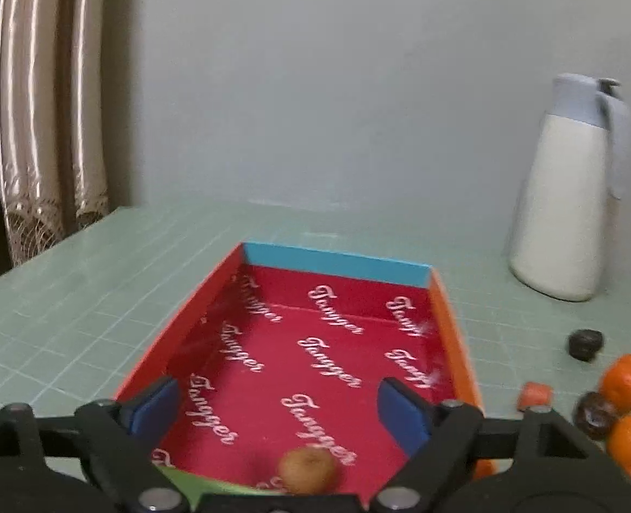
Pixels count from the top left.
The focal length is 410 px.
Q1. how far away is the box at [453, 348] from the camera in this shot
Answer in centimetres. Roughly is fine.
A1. 23 centimetres

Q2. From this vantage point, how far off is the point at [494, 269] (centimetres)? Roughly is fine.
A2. 49 centimetres

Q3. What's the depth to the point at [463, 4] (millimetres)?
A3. 457 millimetres

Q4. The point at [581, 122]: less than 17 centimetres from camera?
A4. No

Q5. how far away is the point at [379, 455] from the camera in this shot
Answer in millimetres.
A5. 207 millimetres

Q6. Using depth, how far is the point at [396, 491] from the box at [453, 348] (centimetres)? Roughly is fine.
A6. 18 centimetres

